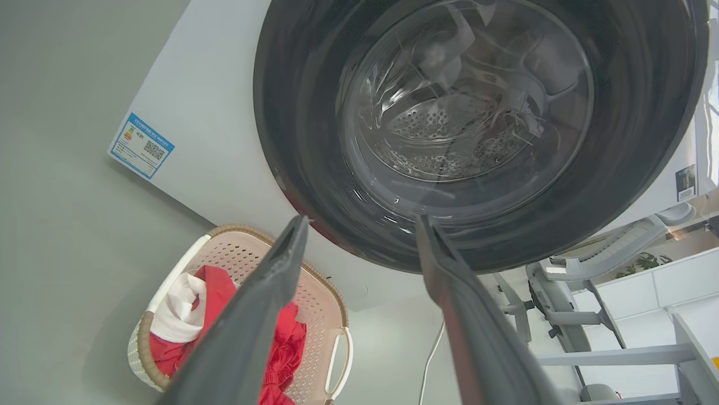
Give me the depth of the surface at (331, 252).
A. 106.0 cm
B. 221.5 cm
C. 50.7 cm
C
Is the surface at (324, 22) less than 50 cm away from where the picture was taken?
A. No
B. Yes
B
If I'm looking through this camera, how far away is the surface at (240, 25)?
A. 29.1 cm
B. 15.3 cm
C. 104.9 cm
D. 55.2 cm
A
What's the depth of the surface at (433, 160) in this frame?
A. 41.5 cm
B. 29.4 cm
A
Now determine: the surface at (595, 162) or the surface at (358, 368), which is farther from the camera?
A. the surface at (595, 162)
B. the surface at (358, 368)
B
